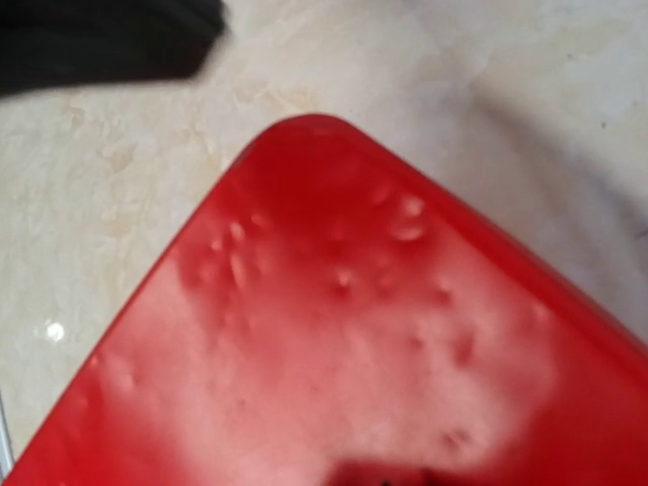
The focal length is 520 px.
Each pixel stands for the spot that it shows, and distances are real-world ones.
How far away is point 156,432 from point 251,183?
65mm

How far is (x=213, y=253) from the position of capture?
0.406 feet

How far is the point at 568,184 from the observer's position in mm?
149

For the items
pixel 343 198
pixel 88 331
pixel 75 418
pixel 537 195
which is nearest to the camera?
pixel 343 198

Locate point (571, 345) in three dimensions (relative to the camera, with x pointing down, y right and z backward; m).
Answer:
(0.017, 0.043, -0.082)

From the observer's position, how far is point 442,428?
89mm

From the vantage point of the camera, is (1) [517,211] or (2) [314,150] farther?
(1) [517,211]

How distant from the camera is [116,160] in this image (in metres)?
0.254

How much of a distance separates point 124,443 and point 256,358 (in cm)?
4.7

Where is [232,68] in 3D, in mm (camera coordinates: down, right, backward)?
(-81, -40, -230)

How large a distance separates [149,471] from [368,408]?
2.38 inches

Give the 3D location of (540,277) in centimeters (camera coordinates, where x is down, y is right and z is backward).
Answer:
(0.6, 4.0, -8.9)

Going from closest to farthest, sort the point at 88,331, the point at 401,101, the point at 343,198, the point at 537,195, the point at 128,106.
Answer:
the point at 343,198
the point at 537,195
the point at 401,101
the point at 88,331
the point at 128,106

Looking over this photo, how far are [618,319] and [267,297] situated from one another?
9.9 centimetres

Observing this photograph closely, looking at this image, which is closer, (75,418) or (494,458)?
(494,458)

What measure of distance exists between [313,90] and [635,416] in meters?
0.167

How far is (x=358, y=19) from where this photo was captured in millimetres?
203

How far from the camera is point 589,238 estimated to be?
0.143 meters

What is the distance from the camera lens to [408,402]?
9.4cm

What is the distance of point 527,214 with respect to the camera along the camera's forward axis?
153 mm

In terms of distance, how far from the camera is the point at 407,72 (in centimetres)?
18.6

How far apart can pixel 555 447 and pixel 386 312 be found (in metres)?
0.040
